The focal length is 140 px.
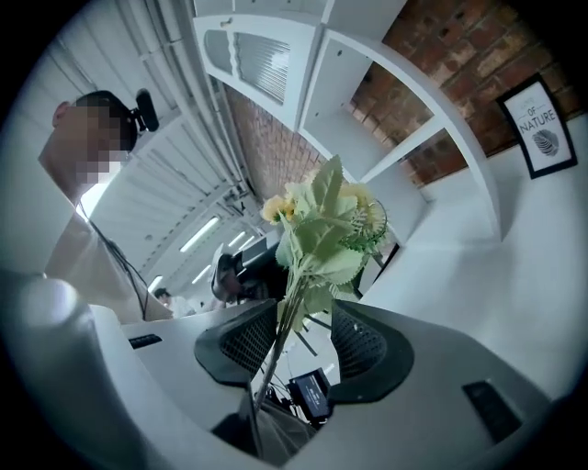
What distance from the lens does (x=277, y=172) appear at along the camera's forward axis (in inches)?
58.63

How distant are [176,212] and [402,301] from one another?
3.360 meters

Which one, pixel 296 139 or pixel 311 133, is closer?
pixel 311 133

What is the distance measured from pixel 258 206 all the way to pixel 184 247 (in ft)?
6.714

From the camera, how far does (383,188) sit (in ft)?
1.226

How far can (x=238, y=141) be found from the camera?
1.666 m

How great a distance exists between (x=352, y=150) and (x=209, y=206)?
314.4 cm

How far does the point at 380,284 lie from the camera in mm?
348

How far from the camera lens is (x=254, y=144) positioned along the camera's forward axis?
1.369 meters

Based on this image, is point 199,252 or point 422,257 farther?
point 199,252

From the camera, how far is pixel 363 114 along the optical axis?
420 millimetres

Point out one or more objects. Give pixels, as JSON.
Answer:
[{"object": "stems", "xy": [281, 335]}]

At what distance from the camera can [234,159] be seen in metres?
1.831

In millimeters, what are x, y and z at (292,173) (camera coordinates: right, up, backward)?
(-80, 576, -1263)

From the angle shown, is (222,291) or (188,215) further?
(188,215)

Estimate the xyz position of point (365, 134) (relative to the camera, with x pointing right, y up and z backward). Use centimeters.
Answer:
(22.0, 34.3, -39.2)

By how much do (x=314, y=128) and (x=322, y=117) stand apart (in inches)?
2.07

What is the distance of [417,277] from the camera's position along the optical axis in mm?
261
